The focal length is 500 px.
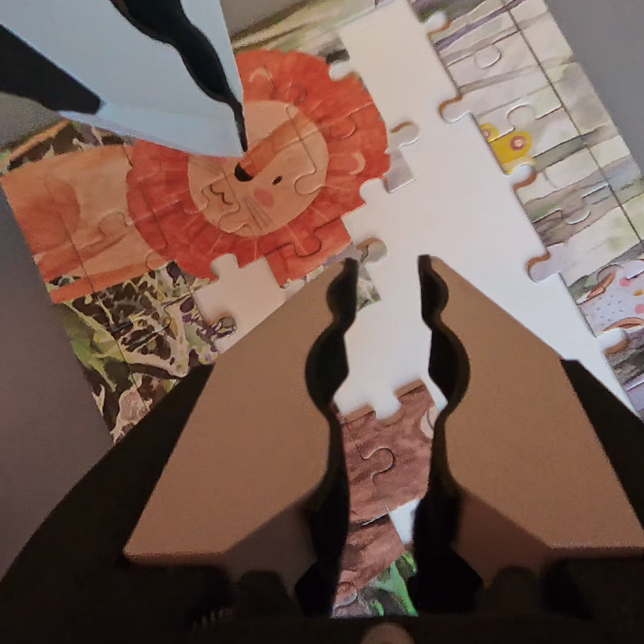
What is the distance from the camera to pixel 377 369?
182mm

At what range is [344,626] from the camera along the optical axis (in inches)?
2.12

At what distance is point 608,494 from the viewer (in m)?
0.066

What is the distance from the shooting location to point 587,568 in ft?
0.191

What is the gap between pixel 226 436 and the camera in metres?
0.084

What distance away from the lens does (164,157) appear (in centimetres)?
20.2

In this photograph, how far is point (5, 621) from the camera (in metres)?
0.064
